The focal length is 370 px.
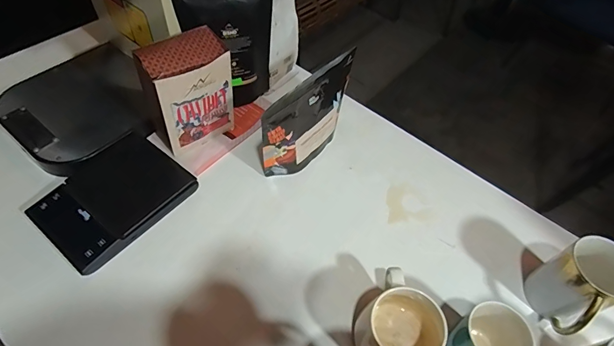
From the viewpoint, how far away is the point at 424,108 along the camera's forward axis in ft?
6.387

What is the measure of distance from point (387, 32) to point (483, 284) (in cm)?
238.4

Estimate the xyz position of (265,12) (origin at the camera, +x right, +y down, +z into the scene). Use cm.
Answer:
(-6.1, -23.3, 53.8)

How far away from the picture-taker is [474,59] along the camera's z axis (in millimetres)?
2540

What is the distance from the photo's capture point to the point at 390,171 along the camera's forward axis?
23.01 inches

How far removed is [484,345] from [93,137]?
0.590 m

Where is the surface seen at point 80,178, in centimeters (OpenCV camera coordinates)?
(-31.6, 0.8, 51.5)

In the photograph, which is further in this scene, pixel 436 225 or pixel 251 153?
pixel 251 153

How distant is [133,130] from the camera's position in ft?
1.843

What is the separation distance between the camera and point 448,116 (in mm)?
1870

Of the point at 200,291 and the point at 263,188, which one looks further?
the point at 263,188

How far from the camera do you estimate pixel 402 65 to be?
2.579m

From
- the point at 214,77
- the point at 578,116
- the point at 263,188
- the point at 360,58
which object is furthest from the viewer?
the point at 360,58

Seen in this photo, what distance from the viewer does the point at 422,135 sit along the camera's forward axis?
189.6 centimetres

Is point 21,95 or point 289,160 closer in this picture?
point 289,160

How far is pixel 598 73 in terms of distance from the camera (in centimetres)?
215.1

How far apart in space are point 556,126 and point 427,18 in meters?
1.055

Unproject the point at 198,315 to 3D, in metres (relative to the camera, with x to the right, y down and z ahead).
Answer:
(-0.128, 0.168, 0.435)

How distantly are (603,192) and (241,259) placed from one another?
1.576 m

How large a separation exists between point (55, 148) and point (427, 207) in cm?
55.2

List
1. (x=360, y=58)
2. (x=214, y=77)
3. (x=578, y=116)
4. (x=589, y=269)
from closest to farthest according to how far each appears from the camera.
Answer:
(x=589, y=269)
(x=214, y=77)
(x=578, y=116)
(x=360, y=58)

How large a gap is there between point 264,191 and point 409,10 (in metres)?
2.359

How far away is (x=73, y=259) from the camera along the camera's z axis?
0.451m
